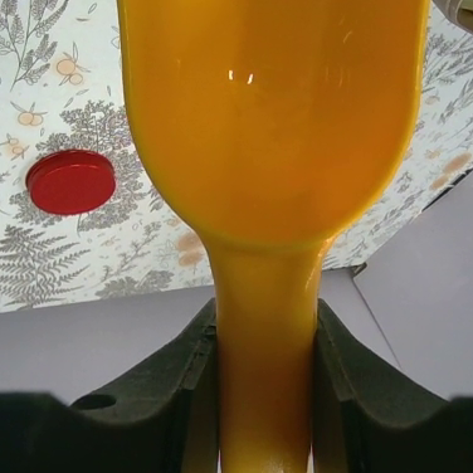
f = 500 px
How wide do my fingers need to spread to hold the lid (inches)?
To fit around the lid, the fingers should spread 2.4 inches.
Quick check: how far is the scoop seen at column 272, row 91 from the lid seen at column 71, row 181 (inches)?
The Euclidean distance from the scoop to the lid measures 12.2 inches.
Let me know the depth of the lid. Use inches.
The estimated depth of the lid from the camera is 14.4 inches.
